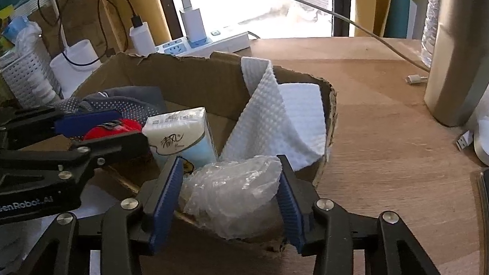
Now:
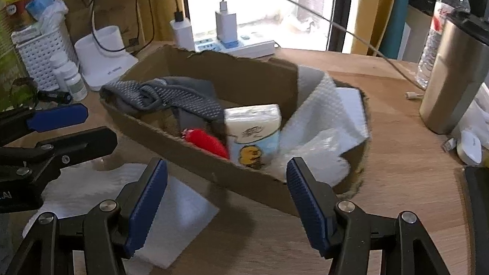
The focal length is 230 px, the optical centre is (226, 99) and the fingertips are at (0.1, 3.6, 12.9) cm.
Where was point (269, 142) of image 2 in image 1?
[197, 152]
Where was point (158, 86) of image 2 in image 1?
[95, 100]
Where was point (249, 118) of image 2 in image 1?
[167, 126]
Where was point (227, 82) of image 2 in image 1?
[175, 86]
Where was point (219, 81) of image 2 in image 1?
[166, 86]
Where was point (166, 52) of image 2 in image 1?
[119, 61]
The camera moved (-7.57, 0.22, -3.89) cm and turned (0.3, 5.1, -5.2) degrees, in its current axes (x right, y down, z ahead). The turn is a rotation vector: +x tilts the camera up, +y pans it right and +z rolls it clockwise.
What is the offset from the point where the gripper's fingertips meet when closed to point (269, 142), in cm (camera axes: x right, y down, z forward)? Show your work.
Same point in image 1: (197, 152)
Lens distortion: small
Without the rotation = (197, 152) rotated by (-0.3, -5.1, 5.2) degrees = (171, 150)
Disparity in x = 171 - 269 = -98 px
Pixels from centre = 171 - 226 = -55 px
Depth = (focal length × move right - pixels from centre × move ahead) / disparity = (230 × (-7.57) - (-55) × (-3.89)) / (-98) = (-1741.1 - 213.95) / (-98) = -1955.05 / (-98) = 19.9 cm
Right of the camera = (x - centre x) × depth / focal length = (269 - 226) × 19.9 / 230 = 3.7 cm
Down from the camera = (y - centre y) × depth / focal length = (142 - 99) × 19.9 / 230 = 3.7 cm
From the fingertips = (right, down, depth) - fingertips = (3.7, 3.7, 19.9) - (0.1, 3.6, 12.9) = (3.6, 0.1, 7.0) cm
Between the fingers? no
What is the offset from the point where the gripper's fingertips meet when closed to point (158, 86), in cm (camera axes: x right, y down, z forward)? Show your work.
Same point in image 1: (95, 100)
Lens distortion: too large to triangulate
Depth by eye ≈ 22.7 cm
Right of the camera ≈ -6.9 cm
Down from the camera ≈ -1.4 cm
From the fingertips = (right, down, depth) - fingertips = (-6.9, -1.4, 22.7) - (0.1, 3.6, 12.9) = (-7.0, -5.0, 9.8) cm
Between the fingers? no
